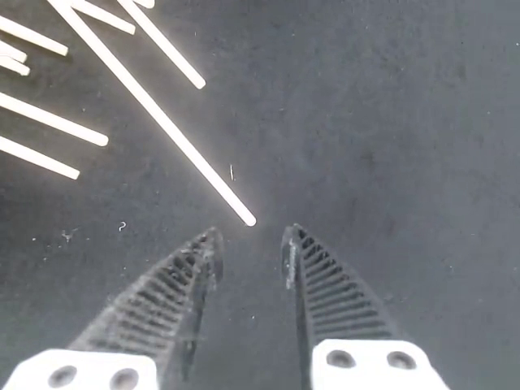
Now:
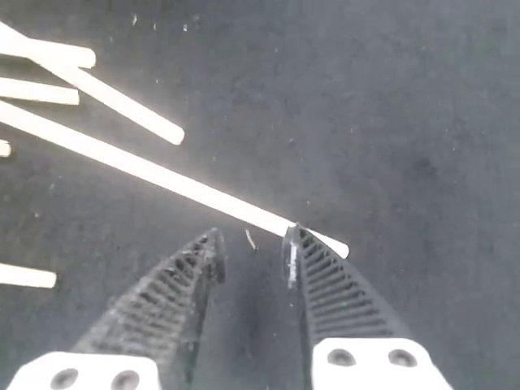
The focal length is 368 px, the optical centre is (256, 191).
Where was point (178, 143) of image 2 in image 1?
[199, 88]
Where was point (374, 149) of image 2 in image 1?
[339, 132]
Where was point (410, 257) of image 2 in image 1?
[340, 213]
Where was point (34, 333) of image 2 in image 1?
[70, 194]
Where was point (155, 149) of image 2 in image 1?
[182, 87]
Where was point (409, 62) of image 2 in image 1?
[387, 72]
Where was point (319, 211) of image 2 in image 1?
[287, 165]
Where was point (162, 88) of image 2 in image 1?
[198, 40]
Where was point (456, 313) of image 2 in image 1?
[357, 258]
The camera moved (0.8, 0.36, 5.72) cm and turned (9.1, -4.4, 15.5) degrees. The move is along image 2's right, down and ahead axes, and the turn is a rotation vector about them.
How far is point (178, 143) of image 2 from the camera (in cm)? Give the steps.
In image 1: (199, 88)
Lens distortion: small
Corrected for the turn = (199, 88) rotated by (-9.1, 4.4, -15.5) degrees = (212, 163)
Disparity in x = 212 - 178 = 34 px
Pixels from centre = 212 - 256 = -44 px
Depth = (focal length × move right - pixels from centre × move ahead) / disparity = (368 × 0.8 - (-44) × 5.72) / 34 = (294.4 - (-251.68)) / 34 = 546.08 / 34 = 16.1 cm
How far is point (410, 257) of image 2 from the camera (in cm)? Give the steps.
In image 1: (340, 213)
Lens distortion: small
Corrected for the turn = (340, 213) rotated by (-9.1, 4.4, -15.5) degrees = (383, 245)
Disparity in x = 383 - 410 = -27 px
Pixels from centre = 383 - 256 = 127 px
Depth = (focal length × move right - pixels from centre × move ahead) / disparity = (368 × 0.8 - 127 × 5.72) / (-27) = (294.4 - 726.44) / (-27) = -432.04 / (-27) = 16.0 cm
